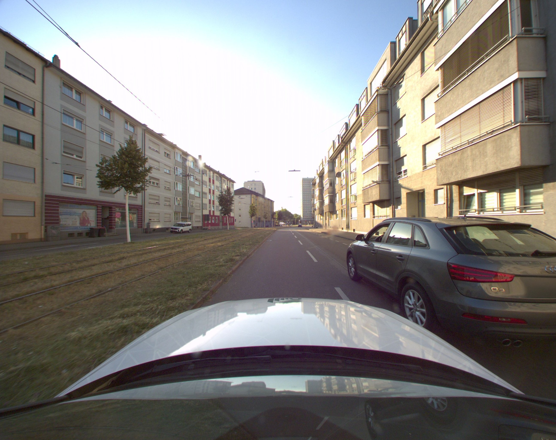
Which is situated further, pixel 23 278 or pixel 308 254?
pixel 308 254

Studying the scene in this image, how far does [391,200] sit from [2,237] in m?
29.3

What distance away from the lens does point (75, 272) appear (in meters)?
6.38

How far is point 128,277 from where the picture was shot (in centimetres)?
581

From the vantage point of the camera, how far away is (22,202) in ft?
54.6

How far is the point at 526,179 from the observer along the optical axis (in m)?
7.10

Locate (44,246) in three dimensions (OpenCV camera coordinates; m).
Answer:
(-18.14, 2.09, 15.90)

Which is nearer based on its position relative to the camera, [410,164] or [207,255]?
[207,255]

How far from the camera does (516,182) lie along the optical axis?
744 cm

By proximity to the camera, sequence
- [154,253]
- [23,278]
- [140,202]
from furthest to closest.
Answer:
[140,202], [154,253], [23,278]

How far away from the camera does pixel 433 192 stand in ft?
37.5

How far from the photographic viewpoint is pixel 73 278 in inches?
221

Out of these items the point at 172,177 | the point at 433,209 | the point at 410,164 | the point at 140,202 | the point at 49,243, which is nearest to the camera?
the point at 433,209

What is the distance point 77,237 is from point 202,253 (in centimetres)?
1943

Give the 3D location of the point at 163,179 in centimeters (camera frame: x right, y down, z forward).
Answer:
(-1994, -656, 3499)

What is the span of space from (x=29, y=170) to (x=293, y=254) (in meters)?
23.2

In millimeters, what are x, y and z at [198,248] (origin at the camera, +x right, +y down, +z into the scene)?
(-4787, 1714, 12014)

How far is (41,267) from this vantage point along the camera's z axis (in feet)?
23.5

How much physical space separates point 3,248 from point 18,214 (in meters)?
3.99

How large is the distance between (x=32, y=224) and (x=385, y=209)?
29227 millimetres

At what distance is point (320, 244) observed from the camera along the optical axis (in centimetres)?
1386

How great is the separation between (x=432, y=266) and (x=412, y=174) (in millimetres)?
13088

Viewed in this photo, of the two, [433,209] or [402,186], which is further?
[402,186]
